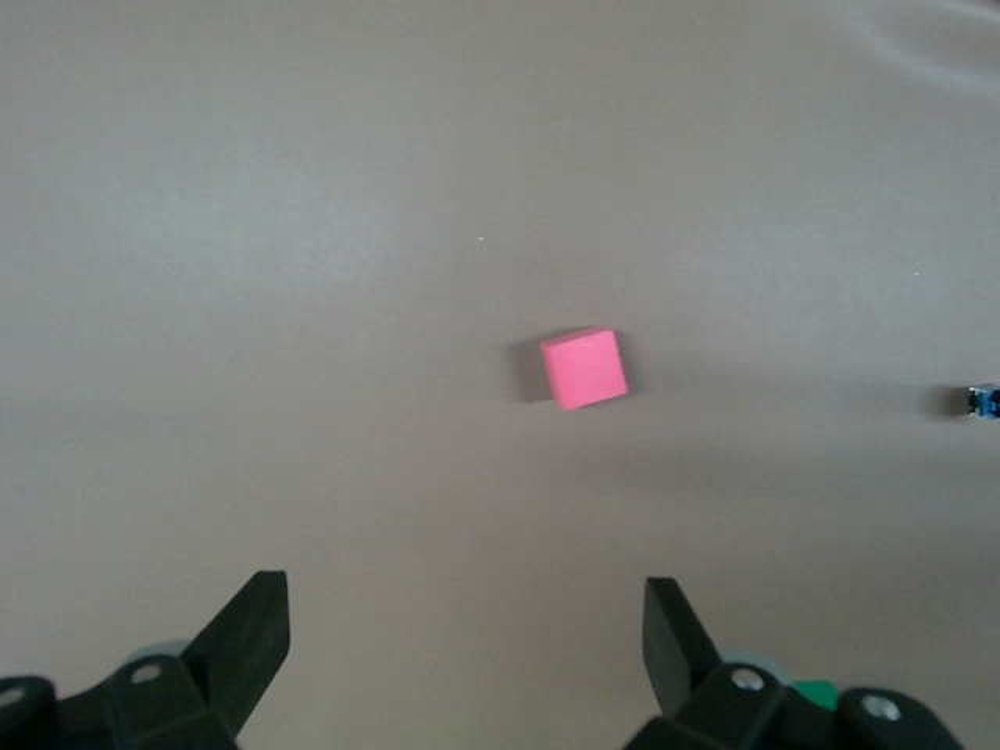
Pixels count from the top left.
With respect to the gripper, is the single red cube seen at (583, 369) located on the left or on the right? Right
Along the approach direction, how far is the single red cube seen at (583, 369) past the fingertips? Approximately 38.0 centimetres
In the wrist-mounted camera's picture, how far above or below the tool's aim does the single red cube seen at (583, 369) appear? Up: 4.0 centimetres
